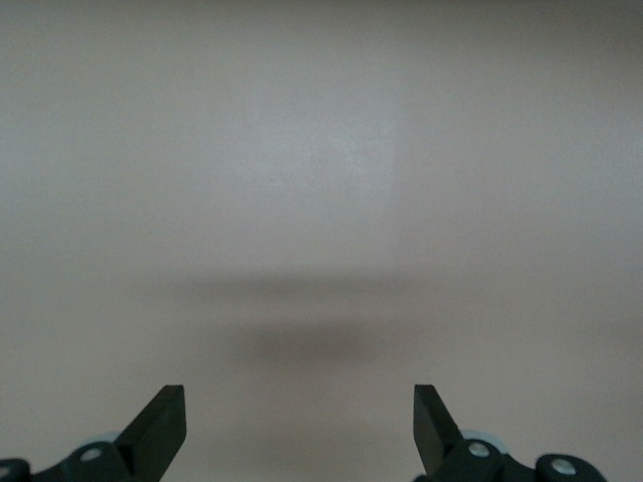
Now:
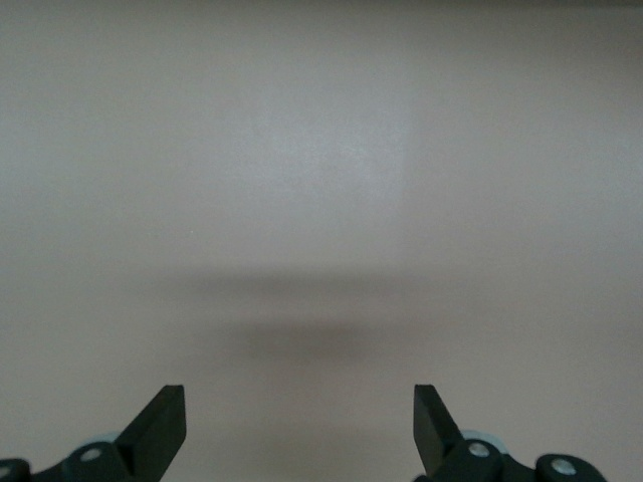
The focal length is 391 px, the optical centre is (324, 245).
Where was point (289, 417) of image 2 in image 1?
[285, 409]
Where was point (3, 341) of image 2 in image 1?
out of view
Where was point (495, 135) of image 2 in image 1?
[485, 126]
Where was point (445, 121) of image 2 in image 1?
[435, 112]
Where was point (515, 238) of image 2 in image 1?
[507, 228]
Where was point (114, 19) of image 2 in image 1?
[103, 16]
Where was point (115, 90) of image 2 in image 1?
[106, 87]
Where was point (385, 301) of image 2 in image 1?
[378, 293]
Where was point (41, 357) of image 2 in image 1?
[37, 354]
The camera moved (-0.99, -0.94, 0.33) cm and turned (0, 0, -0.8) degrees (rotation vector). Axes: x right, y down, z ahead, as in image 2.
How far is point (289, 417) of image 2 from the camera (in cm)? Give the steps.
Same point in image 1: (285, 409)
Lens distortion: small
Without the rotation = (285, 409) rotated by (0, 0, 0.8) degrees = (283, 408)
Disparity in y = 408 - 417 = -9 px, too small to triangulate
Estimated depth ≈ 52.8 cm
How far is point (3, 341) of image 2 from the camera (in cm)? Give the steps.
Same point in image 1: out of view, so can't triangulate
Estimated depth ≈ 50.6 cm
